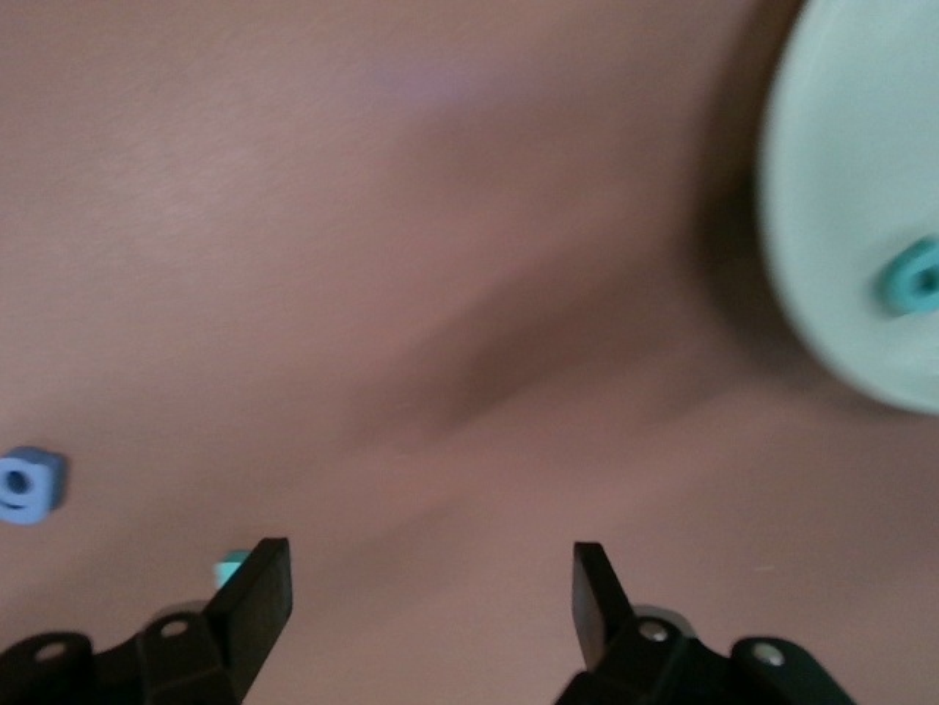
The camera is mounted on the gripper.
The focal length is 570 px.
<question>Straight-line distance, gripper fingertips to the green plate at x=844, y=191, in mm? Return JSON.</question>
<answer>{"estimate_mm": 187}</answer>
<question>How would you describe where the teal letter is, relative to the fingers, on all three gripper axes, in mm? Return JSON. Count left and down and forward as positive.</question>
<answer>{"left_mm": -174, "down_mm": -83, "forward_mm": 52}</answer>
